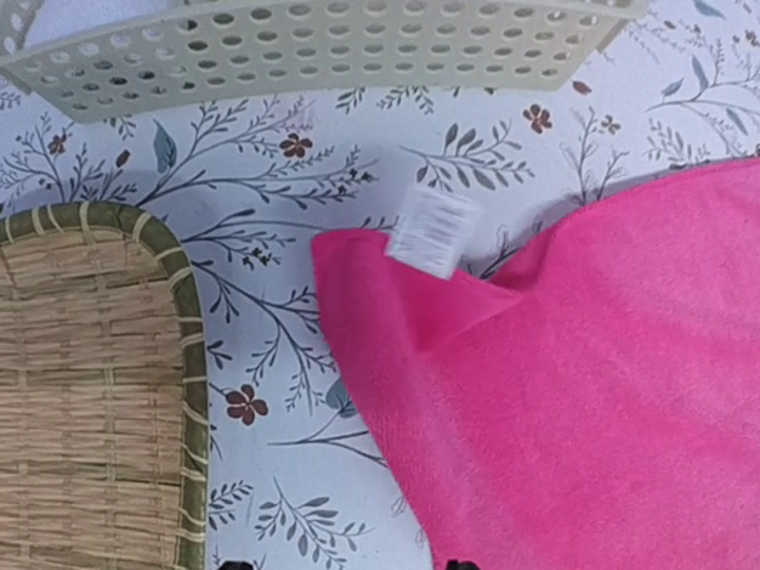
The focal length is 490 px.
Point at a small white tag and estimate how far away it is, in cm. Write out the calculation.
Location: (435, 225)
Edges: (399, 216), (466, 243)
Size in pixels = sqrt((466 - 399)**2 + (243 - 216)**2) = 72 px
Actual size ~ 3.4 cm
Depth = focal length * actual size / size in pixels = 490 * 3.4 / 72 = 23.1 cm
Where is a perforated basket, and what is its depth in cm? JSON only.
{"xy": [219, 49], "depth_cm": 17.8}
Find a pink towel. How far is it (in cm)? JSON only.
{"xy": [586, 416], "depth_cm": 21.7}
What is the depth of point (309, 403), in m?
0.219
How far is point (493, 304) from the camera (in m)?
0.217
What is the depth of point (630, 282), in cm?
22.1
